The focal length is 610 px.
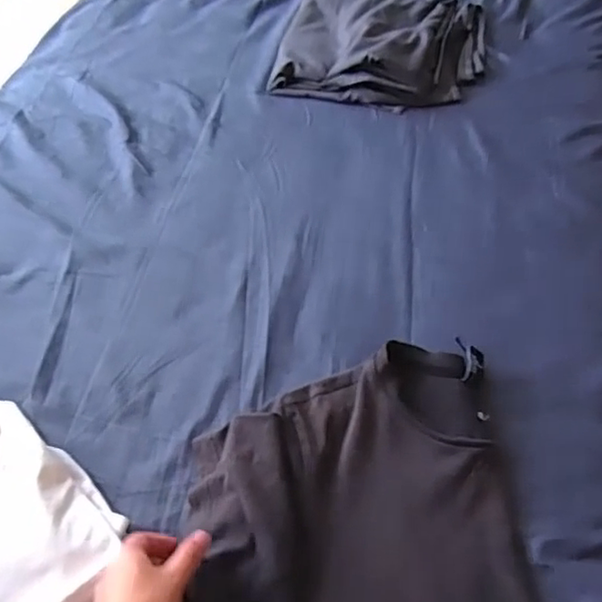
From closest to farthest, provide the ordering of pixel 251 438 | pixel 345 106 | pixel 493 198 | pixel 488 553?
pixel 488 553 → pixel 251 438 → pixel 493 198 → pixel 345 106

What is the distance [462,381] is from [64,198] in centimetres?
57.3

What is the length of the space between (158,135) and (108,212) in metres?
0.156

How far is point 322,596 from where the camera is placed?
507 mm

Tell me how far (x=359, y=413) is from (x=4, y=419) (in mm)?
358

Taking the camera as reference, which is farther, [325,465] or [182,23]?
[182,23]

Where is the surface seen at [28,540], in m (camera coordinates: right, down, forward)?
(-0.240, 0.211, 0.550)

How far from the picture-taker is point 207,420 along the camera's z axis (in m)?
0.632

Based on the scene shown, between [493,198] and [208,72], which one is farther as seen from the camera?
[208,72]

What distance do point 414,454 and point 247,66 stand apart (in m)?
0.674

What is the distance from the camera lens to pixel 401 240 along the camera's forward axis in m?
0.733

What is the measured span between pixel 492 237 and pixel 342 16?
502mm

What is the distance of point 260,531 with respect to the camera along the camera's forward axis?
0.532m

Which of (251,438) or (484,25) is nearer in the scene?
(251,438)

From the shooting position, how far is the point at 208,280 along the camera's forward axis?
2.411 ft

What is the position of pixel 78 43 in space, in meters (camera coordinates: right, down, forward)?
(-0.384, -0.445, 1.054)

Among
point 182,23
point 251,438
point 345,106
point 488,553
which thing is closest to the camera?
point 488,553

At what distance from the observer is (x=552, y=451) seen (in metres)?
0.572

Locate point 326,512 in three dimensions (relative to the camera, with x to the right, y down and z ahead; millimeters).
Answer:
(23, 186, 546)

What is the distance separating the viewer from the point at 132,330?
0.704 m

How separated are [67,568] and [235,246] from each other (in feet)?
1.285

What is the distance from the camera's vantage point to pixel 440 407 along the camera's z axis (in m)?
0.584

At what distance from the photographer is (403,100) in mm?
874
